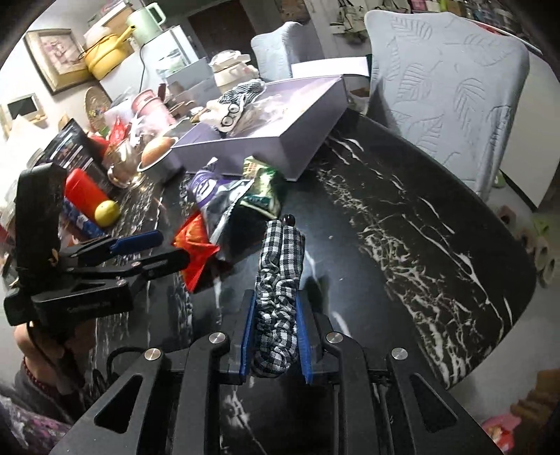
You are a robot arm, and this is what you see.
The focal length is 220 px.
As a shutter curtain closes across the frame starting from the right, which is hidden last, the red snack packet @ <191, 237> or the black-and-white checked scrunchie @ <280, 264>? the red snack packet
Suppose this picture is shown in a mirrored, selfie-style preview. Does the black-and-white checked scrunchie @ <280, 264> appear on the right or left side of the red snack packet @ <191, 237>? left
